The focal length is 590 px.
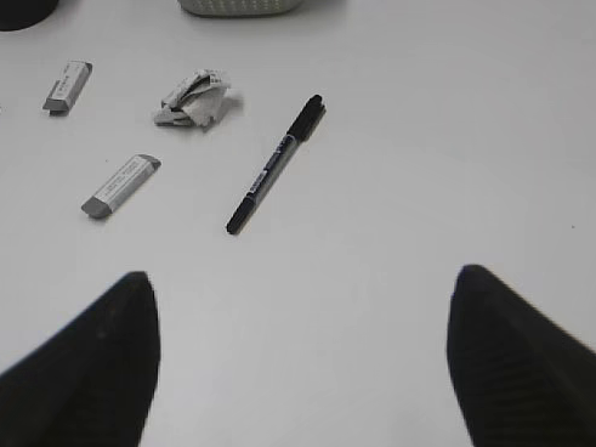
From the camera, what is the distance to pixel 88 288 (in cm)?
38.9

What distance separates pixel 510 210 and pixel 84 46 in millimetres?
386

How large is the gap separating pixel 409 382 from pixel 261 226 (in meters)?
0.140

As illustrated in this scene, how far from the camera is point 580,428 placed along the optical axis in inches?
2.78

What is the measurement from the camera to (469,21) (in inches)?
20.40

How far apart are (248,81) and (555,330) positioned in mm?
428

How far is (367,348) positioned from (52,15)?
0.430 metres

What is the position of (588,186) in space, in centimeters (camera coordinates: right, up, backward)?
(20.1, 2.6, -41.1)

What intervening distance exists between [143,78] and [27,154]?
111mm

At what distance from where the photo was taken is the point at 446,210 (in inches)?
15.99

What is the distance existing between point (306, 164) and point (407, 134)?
0.081m

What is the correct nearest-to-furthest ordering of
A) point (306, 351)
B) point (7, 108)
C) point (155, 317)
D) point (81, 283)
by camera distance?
1. point (155, 317)
2. point (306, 351)
3. point (81, 283)
4. point (7, 108)

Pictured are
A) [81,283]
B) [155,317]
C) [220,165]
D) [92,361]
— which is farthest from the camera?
[220,165]

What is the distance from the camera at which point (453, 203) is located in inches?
16.11

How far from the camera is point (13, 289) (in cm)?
39.2

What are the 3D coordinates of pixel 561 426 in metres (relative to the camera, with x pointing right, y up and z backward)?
(0.033, -0.025, -0.076)

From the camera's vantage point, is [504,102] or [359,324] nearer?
[359,324]

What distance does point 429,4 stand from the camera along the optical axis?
1.754 ft

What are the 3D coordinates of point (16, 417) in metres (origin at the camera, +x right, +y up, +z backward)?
(-0.034, -0.023, -0.074)

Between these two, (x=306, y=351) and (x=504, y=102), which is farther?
(x=504, y=102)

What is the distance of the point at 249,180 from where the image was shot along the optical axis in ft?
1.416

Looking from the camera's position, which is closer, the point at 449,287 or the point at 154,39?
the point at 449,287

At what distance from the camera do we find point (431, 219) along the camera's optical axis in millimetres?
403
